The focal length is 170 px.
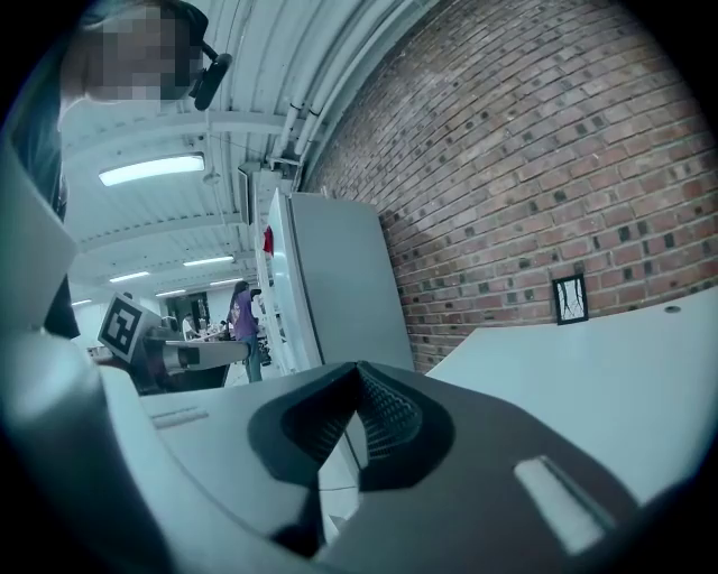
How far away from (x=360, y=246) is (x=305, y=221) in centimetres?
28.3

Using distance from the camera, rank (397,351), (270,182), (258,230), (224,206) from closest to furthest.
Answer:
(397,351)
(258,230)
(270,182)
(224,206)

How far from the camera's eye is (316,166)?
1.61 m

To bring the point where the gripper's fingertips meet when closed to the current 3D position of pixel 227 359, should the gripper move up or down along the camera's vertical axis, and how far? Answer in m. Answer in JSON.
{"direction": "down", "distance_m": 0.036}

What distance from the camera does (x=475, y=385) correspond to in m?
0.32

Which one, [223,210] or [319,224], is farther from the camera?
[223,210]

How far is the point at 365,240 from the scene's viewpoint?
0.84m

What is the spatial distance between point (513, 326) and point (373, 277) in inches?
25.08

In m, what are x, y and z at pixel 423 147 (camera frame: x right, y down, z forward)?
(0.308, -0.655, 0.665)

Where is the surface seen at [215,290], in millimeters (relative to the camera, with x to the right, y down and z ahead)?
(-4268, 257, 4141)

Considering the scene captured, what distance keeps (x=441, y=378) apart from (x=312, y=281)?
549 millimetres

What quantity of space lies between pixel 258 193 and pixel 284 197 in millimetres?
712

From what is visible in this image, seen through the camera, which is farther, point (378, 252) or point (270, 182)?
point (270, 182)

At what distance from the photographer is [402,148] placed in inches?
29.93

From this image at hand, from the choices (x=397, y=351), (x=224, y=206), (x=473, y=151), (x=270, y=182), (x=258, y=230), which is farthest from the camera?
(x=224, y=206)

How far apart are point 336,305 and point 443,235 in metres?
0.56

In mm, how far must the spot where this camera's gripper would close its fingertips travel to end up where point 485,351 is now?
548

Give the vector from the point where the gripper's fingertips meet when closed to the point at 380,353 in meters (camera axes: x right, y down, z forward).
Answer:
(0.106, 0.286, 0.656)

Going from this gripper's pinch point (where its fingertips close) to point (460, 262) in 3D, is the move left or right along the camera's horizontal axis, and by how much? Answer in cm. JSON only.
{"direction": "right", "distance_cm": 43.5}

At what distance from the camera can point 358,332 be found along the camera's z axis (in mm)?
721

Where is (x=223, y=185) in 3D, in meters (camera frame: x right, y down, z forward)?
(-1.882, -1.341, 1.779)

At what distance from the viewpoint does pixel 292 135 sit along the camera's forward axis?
1280 mm

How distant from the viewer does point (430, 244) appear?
2.507ft

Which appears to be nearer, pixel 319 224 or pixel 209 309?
pixel 319 224

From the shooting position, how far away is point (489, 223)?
52.9 cm

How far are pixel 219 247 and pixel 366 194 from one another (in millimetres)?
3952

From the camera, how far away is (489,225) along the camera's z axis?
53.1 centimetres
